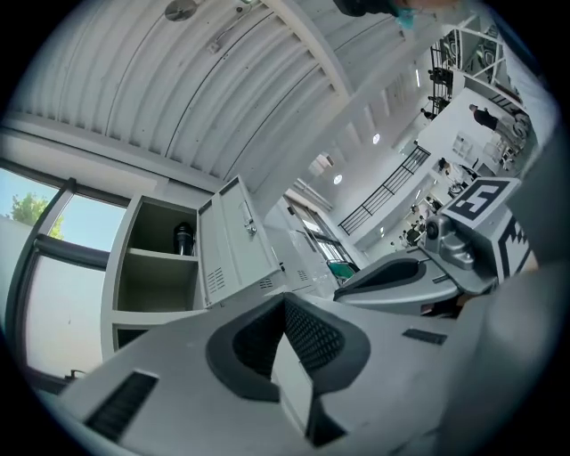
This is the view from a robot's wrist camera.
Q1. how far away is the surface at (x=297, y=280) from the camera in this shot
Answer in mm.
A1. approximately 686 mm

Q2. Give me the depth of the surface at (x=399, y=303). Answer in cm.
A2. approximately 7.0 cm

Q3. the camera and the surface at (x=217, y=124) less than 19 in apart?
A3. nope

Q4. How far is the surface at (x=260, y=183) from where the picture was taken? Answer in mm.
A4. approximately 1839 mm

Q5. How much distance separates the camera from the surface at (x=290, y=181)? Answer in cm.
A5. approximately 171.5 cm

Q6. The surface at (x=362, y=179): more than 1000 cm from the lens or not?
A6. nope

